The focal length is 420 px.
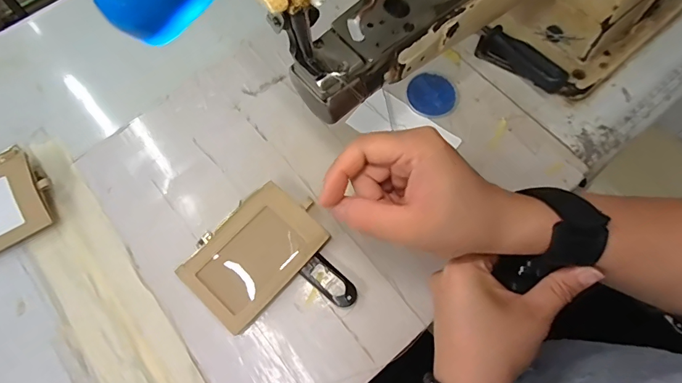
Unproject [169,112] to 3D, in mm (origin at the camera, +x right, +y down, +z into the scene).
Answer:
(-166, -77, 409)

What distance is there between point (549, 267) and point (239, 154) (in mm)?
272

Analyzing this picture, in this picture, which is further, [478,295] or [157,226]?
[157,226]

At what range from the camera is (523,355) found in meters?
0.26

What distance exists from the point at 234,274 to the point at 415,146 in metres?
0.19

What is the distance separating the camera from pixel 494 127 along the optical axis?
0.40m

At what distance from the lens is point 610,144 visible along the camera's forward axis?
40.5 cm

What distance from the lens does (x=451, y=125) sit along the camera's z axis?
1.317ft

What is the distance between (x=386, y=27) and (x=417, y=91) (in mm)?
159

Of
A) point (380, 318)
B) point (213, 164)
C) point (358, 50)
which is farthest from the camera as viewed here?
point (213, 164)

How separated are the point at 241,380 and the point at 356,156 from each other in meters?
0.20

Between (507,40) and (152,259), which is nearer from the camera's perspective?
(152,259)

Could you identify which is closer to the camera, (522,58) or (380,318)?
(380,318)

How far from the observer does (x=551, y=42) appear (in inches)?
16.18

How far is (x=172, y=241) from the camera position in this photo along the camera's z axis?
368 mm

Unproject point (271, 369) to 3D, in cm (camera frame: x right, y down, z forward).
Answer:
(-5.5, 14.1, 33.2)

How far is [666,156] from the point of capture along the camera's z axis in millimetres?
1294

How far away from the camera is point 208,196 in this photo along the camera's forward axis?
0.38 metres

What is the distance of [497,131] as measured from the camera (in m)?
0.40

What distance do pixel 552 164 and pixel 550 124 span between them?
0.04 m

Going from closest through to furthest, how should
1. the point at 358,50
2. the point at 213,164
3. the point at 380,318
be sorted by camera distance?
the point at 358,50, the point at 380,318, the point at 213,164

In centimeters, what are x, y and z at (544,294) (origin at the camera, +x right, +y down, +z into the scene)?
(13.6, 6.9, 28.2)

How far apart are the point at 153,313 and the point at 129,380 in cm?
5.2
